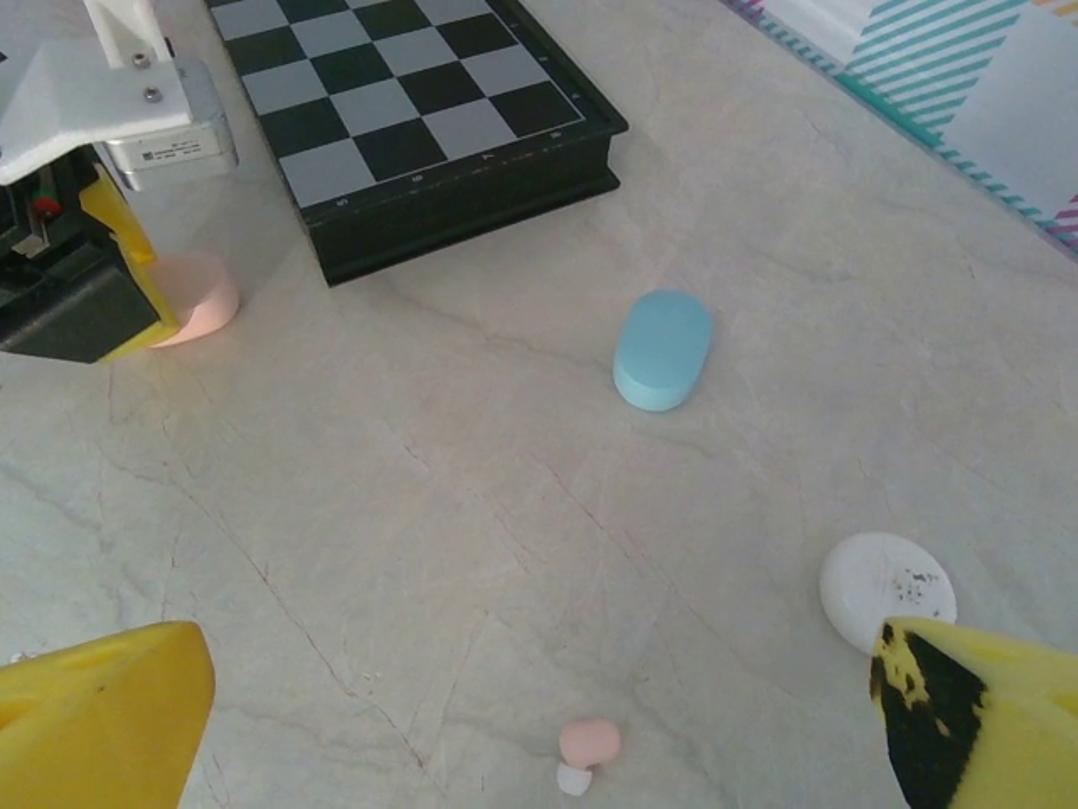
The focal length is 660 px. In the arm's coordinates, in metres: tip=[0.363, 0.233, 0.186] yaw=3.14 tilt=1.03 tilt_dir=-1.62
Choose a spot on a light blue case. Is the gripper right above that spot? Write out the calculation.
Light blue case: pixel (667, 329)
Spot straight below the gripper: (512, 761)
Error right in the image ≈ 0.070 m
Error up in the image ≈ 0.175 m
Image right, in the arm's axes = (cos(yaw), sin(yaw)) = (cos(3.14), sin(3.14)) = (-1.000, 0.002)
Image up, in the arm's axes = (-sin(yaw), cos(yaw)) = (-0.002, -1.000)
Move = error right · image right + error up · image up = 0.070 · (-1.000, 0.002) + 0.175 · (-0.002, -1.000) = (-0.070, -0.175) m
New position = tip + move = (0.363, 0.233) + (-0.070, -0.175) = (0.293, 0.058) m
Length of the move = √((-0.070)² + (-0.175)²) = 0.188 m
Lined up (within 0.02 m)? 0.188 ≥ 0.02, so no
